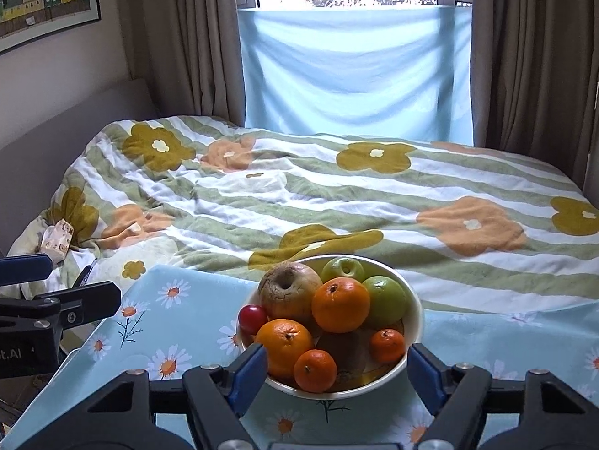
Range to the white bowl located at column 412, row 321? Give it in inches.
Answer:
13.9 in
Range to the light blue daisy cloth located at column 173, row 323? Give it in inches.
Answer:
15.9 in
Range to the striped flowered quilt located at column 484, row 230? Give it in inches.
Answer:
31.2 in
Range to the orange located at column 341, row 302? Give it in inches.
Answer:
12.4 in
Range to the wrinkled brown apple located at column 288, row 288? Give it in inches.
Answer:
14.0 in
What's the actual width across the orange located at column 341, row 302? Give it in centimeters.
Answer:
5.6 cm
